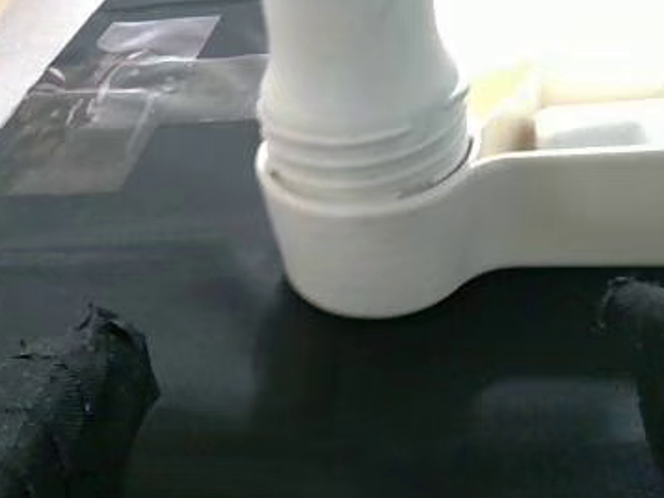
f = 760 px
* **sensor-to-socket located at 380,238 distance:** 7.6 inches
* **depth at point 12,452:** 2.7 inches
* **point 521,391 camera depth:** 7.3 inches
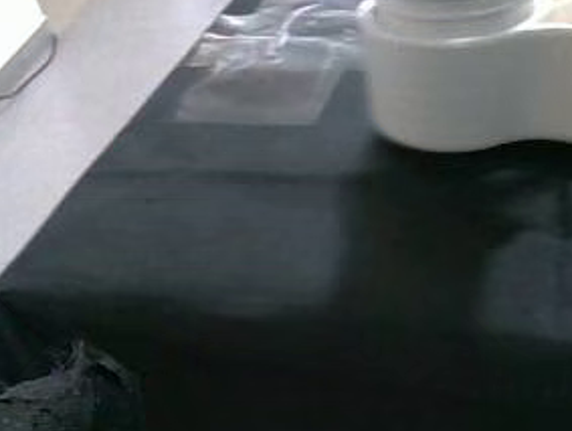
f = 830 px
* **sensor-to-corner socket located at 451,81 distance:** 10.1 inches
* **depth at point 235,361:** 8.7 inches
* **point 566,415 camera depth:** 7.8 inches
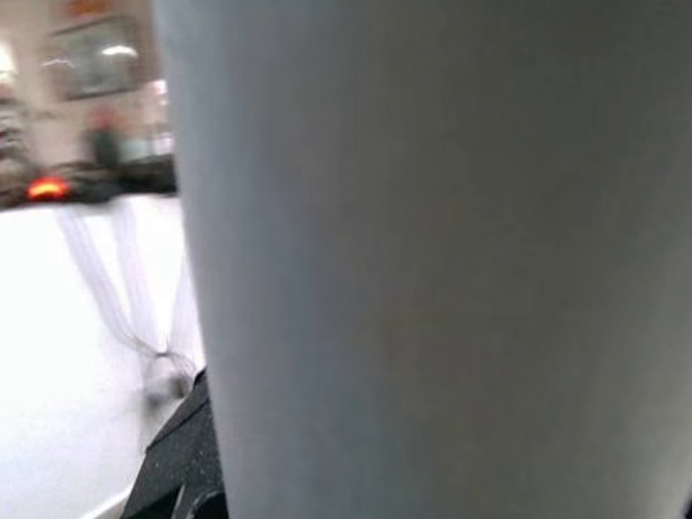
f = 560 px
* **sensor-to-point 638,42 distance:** 1.5 inches
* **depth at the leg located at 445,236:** 1.6 inches
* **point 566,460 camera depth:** 1.9 inches
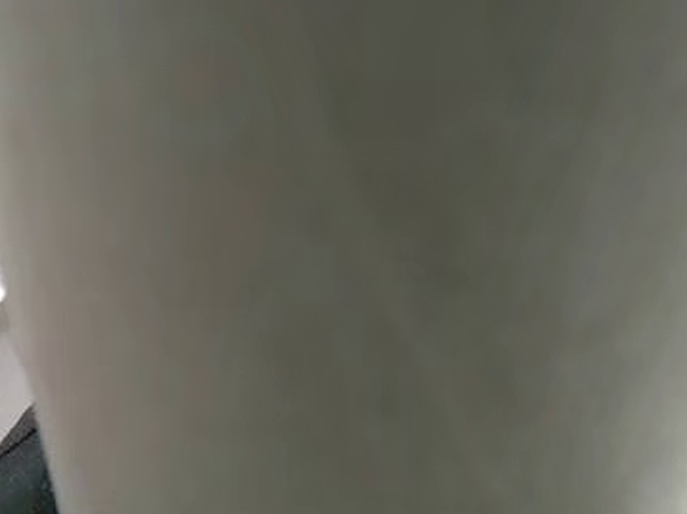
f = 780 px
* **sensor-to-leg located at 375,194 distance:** 1.7 inches
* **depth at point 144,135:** 1.6 inches
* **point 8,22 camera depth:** 1.6 inches
